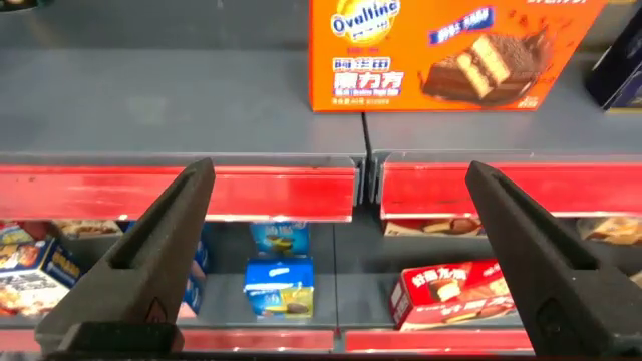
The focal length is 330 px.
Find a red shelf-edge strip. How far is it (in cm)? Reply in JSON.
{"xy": [262, 194], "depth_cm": 22.9}
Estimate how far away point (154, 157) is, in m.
0.224
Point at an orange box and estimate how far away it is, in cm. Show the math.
Location: (408, 54)
Edge pixels: (310, 55), (571, 55)
Span in the image = 571 - 310 = 261 px
Actual span: about 17.1 cm
Distance = focal length * actual span / span in the image = 330 * 17.1 / 261 = 21.6 cm
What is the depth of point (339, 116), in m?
0.249
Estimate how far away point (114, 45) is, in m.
0.320
